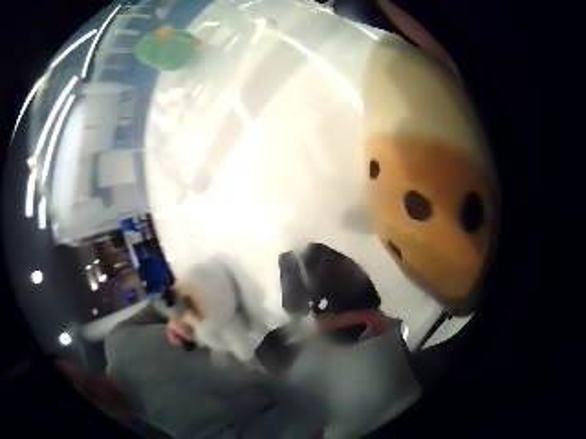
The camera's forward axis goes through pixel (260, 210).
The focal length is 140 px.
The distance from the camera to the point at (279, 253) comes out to 123 millimetres.
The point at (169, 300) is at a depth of 117 millimetres.
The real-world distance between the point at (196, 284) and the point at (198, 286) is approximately 3 millimetres.
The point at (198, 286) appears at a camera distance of 133 millimetres.
